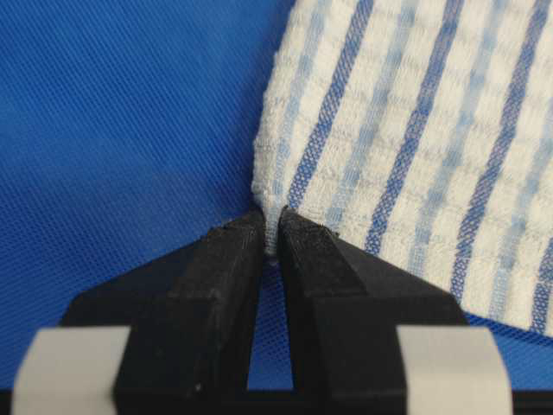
Give a pixel on a blue towel, and its distance along the optical axis in cm.
Answer: <415, 130>, 17.3 cm
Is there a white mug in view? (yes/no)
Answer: No.
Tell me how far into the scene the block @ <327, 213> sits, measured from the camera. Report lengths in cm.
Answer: I don't see any block in this image.
